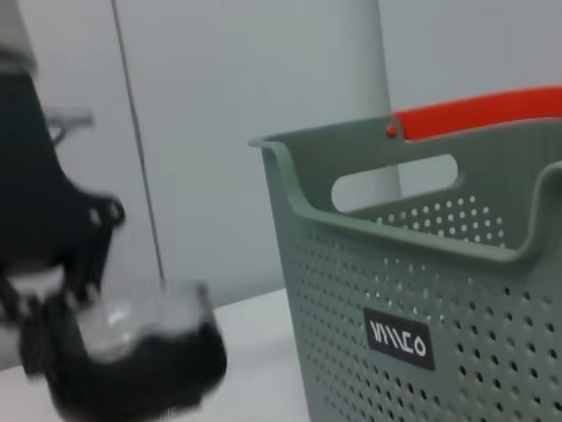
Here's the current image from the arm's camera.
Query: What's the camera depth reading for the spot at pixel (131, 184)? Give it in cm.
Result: 83.5 cm
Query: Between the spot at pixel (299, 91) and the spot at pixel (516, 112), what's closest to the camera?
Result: the spot at pixel (516, 112)
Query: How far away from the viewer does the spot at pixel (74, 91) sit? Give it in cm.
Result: 80.0 cm
